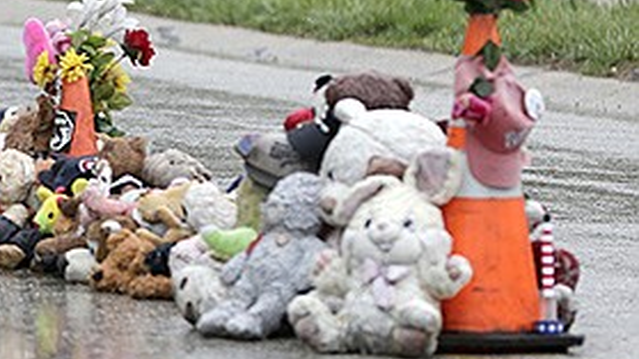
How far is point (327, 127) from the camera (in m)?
17.12
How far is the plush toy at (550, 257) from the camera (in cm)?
1648.4
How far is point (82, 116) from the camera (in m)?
19.55
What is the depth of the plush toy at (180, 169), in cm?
1907.8
